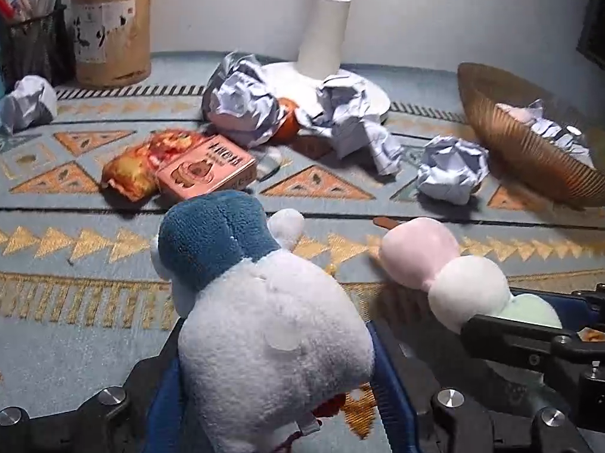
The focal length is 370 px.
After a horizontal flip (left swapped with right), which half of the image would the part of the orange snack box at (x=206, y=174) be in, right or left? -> right
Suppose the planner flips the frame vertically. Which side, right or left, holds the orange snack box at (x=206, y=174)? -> left
